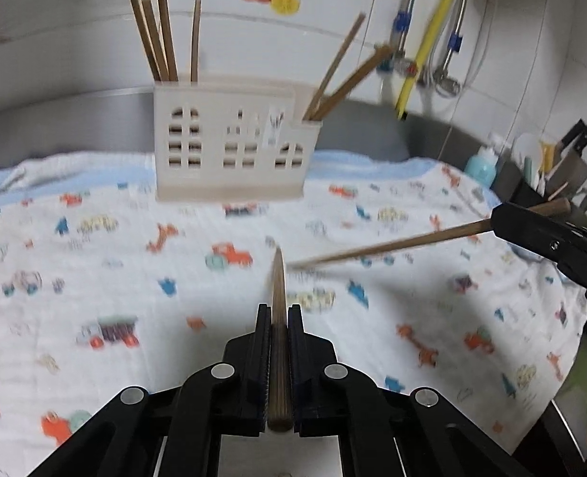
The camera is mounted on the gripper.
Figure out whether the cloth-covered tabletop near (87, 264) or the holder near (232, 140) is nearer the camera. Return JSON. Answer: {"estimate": "cloth-covered tabletop"}
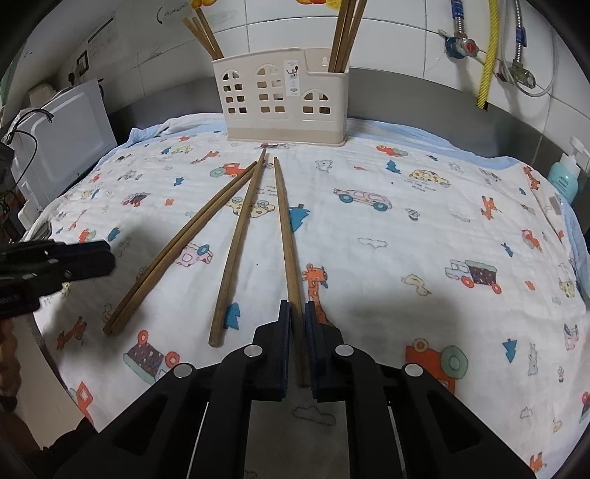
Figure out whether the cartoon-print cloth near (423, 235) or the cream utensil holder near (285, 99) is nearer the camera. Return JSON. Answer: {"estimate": "cartoon-print cloth"}
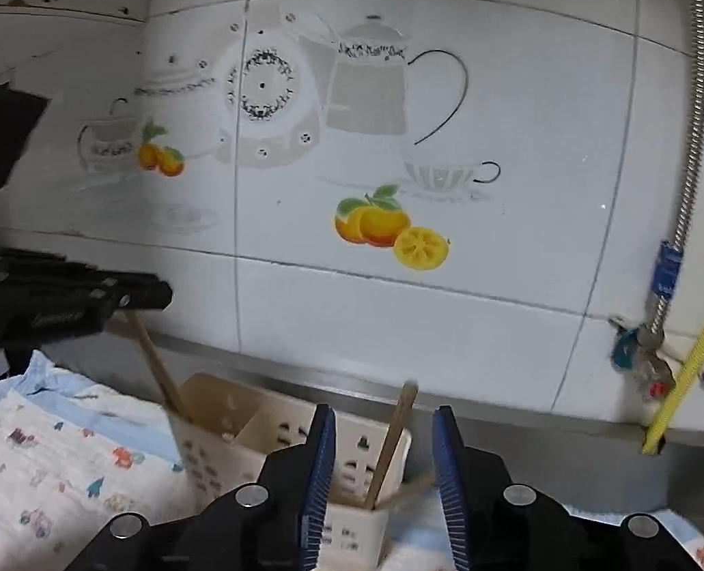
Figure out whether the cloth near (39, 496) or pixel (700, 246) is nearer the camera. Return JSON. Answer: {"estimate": "pixel (700, 246)"}
